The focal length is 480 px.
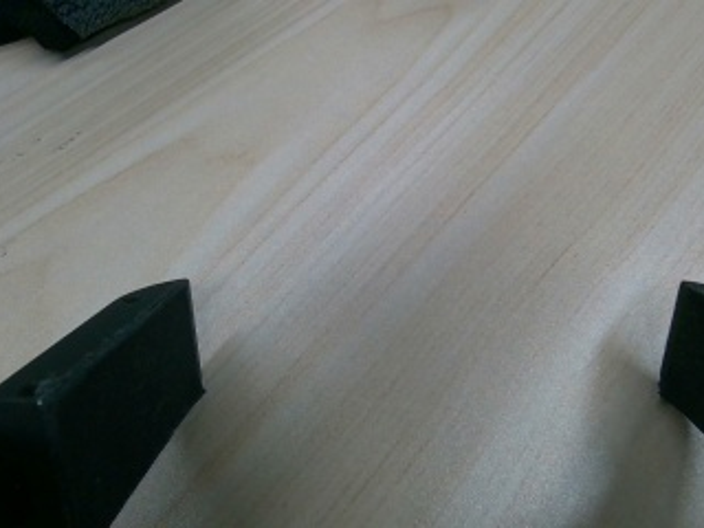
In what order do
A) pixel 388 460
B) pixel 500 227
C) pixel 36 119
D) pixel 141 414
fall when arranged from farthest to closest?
1. pixel 36 119
2. pixel 500 227
3. pixel 388 460
4. pixel 141 414

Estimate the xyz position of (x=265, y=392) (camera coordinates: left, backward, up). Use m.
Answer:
(0.017, -0.097, -0.026)

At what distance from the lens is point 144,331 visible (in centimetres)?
6.8

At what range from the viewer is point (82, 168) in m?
0.126

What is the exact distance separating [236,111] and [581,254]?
0.097 meters

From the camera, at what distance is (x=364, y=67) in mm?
138

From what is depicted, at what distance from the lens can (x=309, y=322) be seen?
10.3cm

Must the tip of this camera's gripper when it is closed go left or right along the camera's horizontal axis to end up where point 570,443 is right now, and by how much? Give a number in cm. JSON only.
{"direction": "right", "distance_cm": 2.3}

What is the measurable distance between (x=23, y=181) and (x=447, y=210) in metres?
0.107

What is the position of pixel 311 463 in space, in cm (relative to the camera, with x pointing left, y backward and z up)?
(0.7, -9.0, -3.7)

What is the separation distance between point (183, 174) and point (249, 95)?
0.030 meters

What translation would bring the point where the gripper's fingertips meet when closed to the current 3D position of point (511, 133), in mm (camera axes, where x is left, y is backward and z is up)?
(-24, -12, 41)

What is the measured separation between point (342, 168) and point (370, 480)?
2.87 inches

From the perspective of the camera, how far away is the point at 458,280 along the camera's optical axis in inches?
4.15

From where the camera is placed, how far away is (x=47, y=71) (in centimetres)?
14.4

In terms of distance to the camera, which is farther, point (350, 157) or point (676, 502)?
point (350, 157)

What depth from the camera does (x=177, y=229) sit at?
0.116 m

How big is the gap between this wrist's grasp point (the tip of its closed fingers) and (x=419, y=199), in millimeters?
23

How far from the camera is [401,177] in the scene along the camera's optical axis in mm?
119

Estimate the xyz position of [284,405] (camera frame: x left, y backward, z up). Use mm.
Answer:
(13, -95, -28)

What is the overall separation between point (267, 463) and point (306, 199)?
60mm

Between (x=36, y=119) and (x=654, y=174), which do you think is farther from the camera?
(x=36, y=119)

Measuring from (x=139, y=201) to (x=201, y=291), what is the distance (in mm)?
31

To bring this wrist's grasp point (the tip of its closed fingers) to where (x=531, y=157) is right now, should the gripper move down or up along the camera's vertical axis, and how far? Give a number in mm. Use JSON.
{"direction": "up", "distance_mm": 34}

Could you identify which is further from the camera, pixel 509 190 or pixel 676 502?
pixel 509 190

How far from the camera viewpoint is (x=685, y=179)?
11.4 centimetres

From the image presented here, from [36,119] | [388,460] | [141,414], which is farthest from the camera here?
[36,119]
